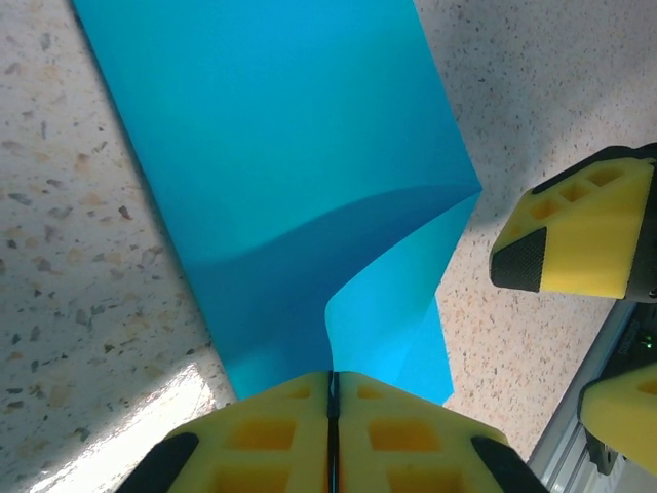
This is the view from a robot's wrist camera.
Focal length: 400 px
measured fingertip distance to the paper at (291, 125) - 76 mm
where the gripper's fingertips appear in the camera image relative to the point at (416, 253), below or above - below
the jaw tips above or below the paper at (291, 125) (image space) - below
